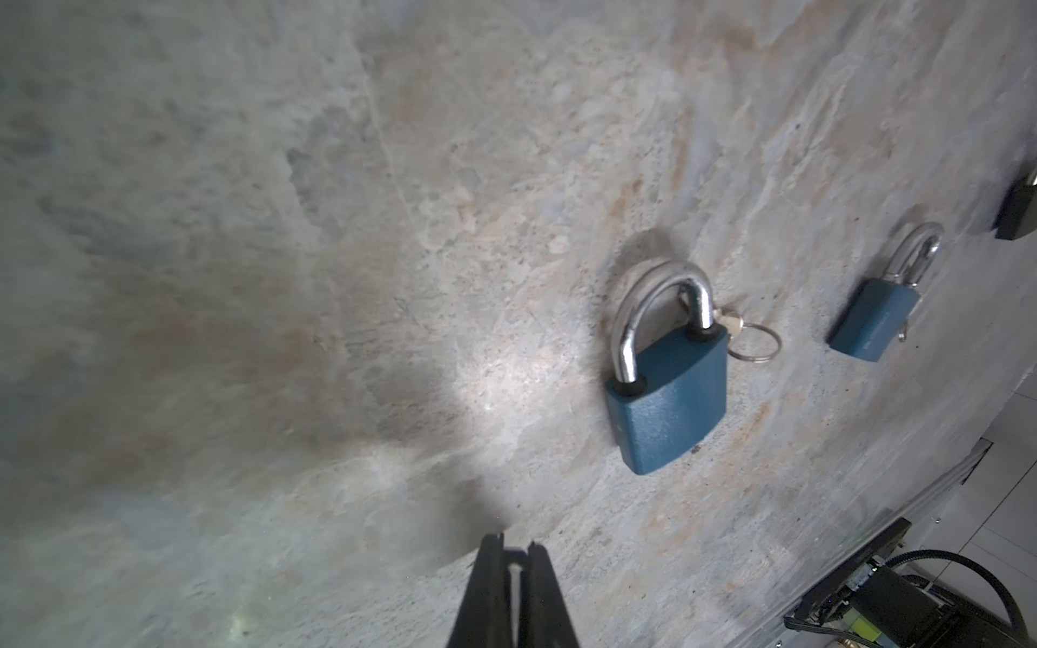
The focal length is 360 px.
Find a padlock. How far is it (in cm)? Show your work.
Location: (667, 387)
Edge pixels: (662, 465), (672, 260)
Span in the image = √((672 − 662)² + (465 − 260)²) = 205 px
Physical span ≈ 7.1 cm
Distance = focal length × physical span / span in the image = 360 × 7.1 / 205 = 12.5 cm
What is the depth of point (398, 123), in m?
0.07
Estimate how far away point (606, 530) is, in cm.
16.9
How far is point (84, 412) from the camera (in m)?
0.07
